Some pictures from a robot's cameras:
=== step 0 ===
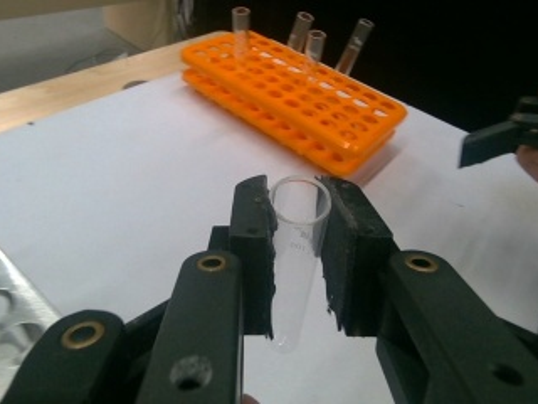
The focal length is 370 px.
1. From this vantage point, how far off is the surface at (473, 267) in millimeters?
320 millimeters from the camera.
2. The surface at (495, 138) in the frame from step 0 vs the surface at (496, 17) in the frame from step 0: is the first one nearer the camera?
Yes.
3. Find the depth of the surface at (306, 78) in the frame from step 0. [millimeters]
About 415 millimeters.
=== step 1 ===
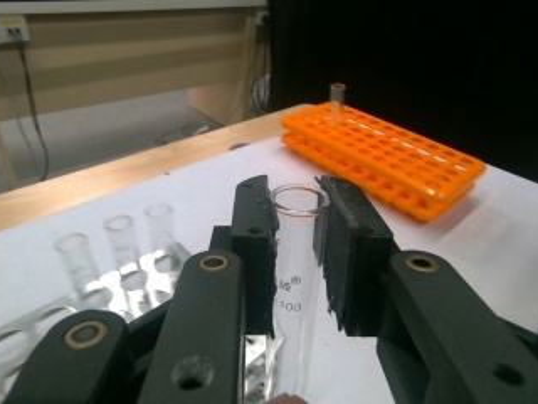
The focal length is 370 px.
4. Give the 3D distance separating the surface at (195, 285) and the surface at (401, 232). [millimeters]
It comes to 369 millimeters.
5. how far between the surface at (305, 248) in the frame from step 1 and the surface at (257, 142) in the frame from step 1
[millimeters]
roughly 469 millimeters
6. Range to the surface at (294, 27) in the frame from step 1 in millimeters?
Its depth is about 1412 millimeters.
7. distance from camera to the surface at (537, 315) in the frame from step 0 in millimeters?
The depth is 293 millimeters.
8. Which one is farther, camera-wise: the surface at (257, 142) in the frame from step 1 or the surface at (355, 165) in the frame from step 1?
the surface at (257, 142) in the frame from step 1
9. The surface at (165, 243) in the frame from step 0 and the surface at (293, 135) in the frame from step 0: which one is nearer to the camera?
That would be the surface at (165, 243) in the frame from step 0.
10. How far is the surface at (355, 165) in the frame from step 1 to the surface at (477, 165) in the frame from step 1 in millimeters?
Best guess: 143 millimeters.
